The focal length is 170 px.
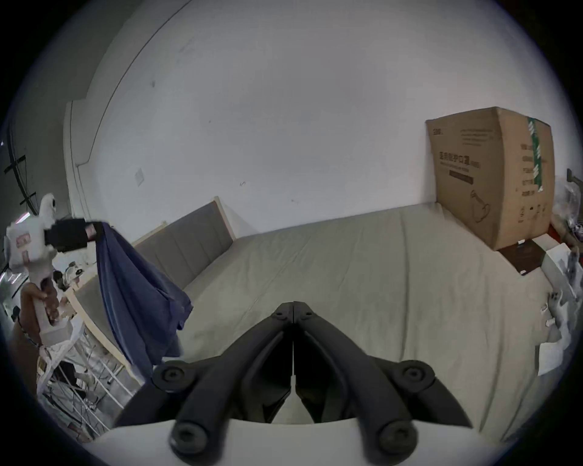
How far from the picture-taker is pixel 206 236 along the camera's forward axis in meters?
1.087

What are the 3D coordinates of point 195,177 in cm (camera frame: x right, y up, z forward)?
(-79.5, 46.4, 124.4)

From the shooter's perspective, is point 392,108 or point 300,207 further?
point 300,207

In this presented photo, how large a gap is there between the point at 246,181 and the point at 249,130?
1.176 ft

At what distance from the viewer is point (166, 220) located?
5.261 feet

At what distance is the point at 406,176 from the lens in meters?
0.845

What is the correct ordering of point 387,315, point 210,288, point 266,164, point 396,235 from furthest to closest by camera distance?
point 266,164 → point 210,288 → point 396,235 → point 387,315

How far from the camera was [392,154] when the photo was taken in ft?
2.687

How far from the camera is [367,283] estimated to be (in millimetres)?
495

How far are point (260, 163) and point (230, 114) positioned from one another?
421 mm

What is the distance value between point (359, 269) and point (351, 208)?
562mm

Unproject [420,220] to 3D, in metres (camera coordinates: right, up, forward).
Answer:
(0.637, 0.062, 0.703)

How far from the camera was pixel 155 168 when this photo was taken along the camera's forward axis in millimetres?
1327

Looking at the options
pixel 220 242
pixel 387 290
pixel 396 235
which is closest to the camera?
pixel 387 290

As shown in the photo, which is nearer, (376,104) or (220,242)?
(376,104)

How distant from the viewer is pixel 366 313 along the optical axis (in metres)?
0.397

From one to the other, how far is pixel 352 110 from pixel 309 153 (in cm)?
36.5

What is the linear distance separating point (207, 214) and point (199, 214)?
7.4 centimetres

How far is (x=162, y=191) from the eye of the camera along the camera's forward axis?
143.3cm

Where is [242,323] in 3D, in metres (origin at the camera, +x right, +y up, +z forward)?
(-0.159, -0.295, 0.498)

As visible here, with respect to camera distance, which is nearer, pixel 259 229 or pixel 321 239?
pixel 321 239

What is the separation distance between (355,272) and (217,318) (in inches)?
20.58

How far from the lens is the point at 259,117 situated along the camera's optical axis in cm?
92.0
